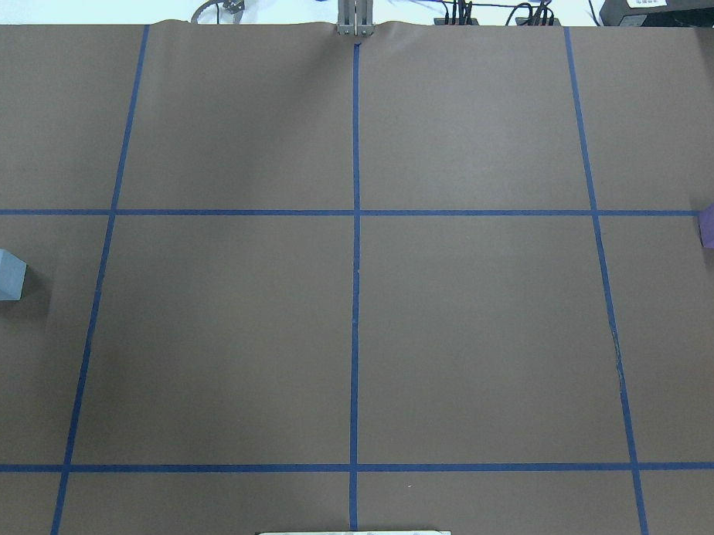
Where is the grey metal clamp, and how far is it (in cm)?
(235, 8), 117.5 cm
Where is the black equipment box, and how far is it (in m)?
(613, 13), 1.142 m
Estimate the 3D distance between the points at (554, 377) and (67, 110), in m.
0.94
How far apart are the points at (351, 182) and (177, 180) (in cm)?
29.7
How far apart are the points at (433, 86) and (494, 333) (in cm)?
47.7
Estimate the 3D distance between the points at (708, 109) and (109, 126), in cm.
107.5
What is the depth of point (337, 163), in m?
0.93
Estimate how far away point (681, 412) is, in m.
0.79
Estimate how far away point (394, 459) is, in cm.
76.3
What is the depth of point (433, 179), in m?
0.93
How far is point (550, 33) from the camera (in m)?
1.04
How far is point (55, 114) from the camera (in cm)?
96.4
